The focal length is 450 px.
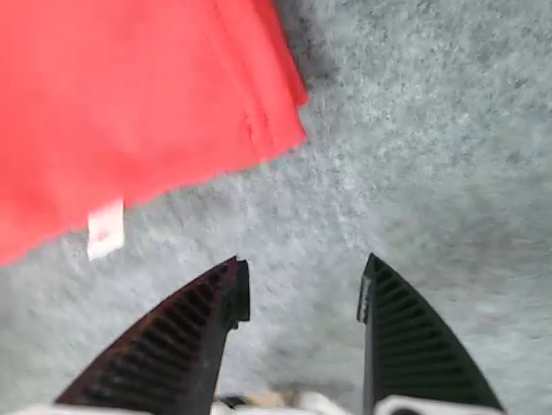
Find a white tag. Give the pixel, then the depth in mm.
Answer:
[105,226], 154 mm

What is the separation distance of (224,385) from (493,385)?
0.136 m

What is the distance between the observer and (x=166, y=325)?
104 millimetres

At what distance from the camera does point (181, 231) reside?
0.644ft

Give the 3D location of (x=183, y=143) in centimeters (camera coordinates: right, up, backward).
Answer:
(-3.0, 2.1, -14.8)

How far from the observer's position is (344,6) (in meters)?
0.151

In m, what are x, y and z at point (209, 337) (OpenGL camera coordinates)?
(-0.015, -0.029, -0.103)

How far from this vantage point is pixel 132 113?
0.489ft

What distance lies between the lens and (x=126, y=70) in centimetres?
14.5

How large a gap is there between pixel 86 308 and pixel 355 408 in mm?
146

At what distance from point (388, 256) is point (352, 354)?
0.190ft

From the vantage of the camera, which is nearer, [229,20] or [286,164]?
[229,20]

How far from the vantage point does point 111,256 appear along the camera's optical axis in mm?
206

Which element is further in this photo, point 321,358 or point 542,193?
point 321,358

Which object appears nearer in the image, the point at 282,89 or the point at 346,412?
the point at 282,89

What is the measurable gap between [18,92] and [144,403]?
0.388 feet

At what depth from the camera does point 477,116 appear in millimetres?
166

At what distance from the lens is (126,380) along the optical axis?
0.284 feet
